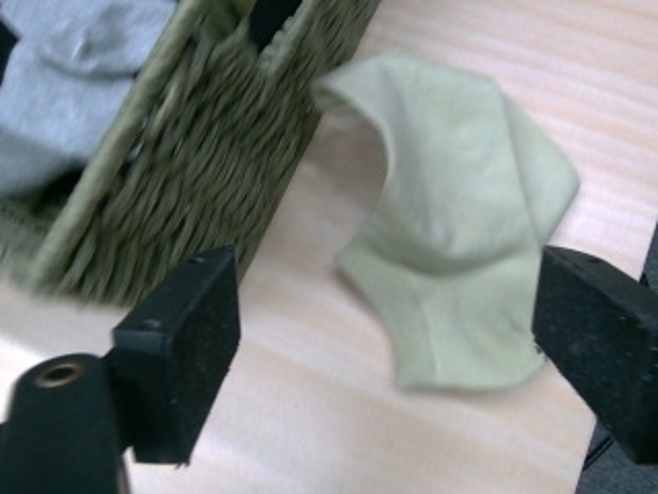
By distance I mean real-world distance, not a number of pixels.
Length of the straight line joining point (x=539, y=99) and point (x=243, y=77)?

I get 152 mm.

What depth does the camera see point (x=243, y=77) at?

Point (x=243, y=77) sits about 144 mm away.

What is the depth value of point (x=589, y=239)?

The depth is 201 mm.

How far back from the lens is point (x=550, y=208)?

It's about 206 mm away.

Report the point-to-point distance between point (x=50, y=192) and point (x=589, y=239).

My estimate is 266 mm.

